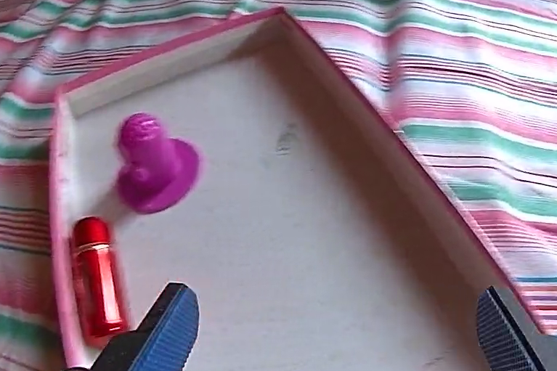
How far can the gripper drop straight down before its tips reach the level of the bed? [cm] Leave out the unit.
7.8
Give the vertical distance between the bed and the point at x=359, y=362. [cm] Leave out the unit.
0.0
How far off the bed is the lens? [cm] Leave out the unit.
19.9
